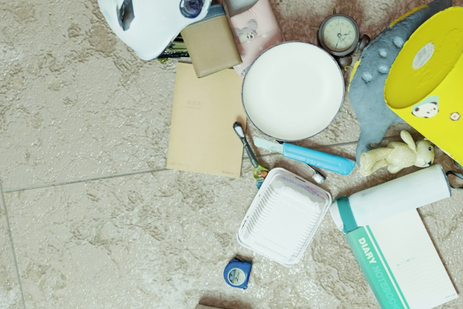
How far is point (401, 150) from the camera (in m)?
0.908
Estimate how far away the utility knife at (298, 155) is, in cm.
97.9
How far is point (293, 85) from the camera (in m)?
0.929
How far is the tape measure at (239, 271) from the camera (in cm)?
101.9
